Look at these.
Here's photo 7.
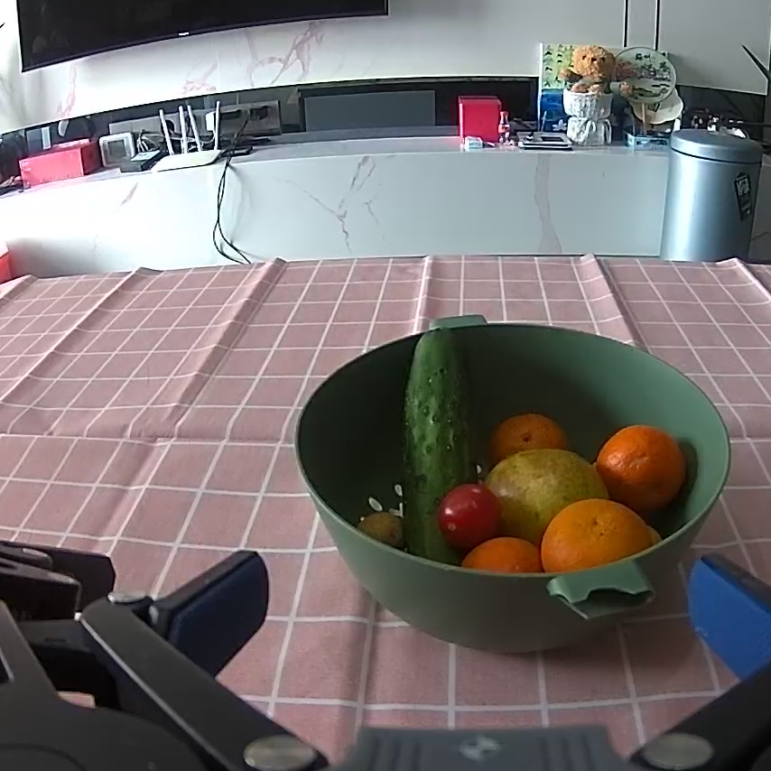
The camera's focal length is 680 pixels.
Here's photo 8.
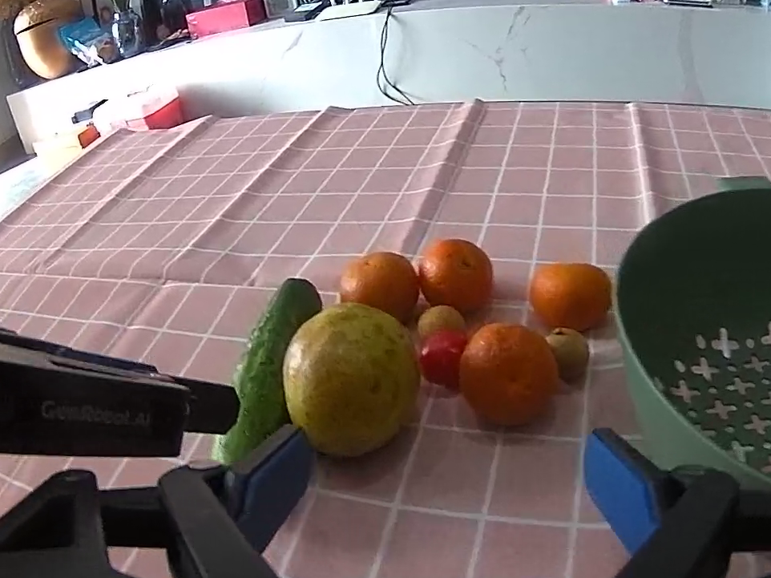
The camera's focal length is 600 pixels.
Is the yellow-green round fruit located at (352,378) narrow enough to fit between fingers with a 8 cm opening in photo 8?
yes
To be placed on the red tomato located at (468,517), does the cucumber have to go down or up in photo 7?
down
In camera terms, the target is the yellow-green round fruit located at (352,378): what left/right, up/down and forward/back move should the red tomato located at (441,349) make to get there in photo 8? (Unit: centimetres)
left by 3.6, down by 0.7, back by 5.3
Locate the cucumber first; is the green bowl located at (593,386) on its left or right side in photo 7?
right
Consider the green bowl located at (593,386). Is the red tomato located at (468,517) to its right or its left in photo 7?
left
